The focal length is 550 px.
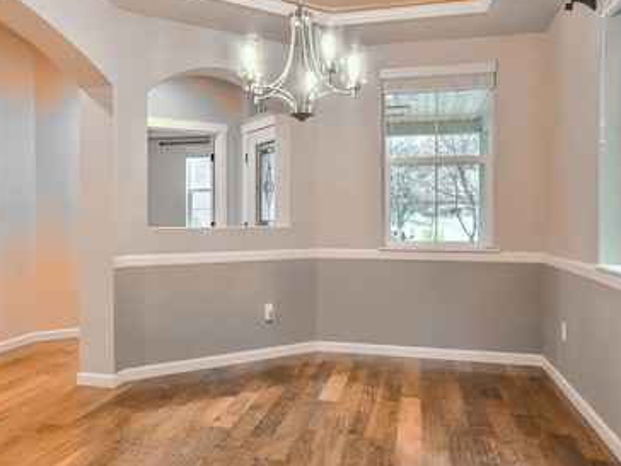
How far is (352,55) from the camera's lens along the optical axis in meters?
2.74

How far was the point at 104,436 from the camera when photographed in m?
2.79

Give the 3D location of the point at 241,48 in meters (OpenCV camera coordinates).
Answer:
(-0.34, -0.90, 2.62)

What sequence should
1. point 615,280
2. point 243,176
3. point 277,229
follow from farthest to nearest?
point 243,176 → point 277,229 → point 615,280

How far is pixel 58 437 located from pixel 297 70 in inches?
120

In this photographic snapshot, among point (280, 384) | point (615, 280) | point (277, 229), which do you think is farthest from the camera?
point (277, 229)

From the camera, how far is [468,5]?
3.74 meters

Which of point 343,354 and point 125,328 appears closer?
point 125,328

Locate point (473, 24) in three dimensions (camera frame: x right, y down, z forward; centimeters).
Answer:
(116, -149, 394)

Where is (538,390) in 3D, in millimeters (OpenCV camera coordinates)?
(1464, 1012, 3661)

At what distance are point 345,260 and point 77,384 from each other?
7.20 ft

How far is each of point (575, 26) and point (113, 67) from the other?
2884 millimetres

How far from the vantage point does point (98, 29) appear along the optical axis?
10.9 ft

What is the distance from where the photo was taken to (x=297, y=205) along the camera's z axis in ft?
14.6

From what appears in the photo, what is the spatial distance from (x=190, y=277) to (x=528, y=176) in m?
2.64

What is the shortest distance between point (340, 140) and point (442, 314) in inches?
63.1

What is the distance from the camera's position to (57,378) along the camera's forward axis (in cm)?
375

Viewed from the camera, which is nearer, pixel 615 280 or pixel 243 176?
pixel 615 280

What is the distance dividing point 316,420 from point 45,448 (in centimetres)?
139

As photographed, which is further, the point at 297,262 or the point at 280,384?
the point at 297,262

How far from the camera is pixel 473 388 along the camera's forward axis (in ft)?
12.0

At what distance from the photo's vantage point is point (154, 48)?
148 inches

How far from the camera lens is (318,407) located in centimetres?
327
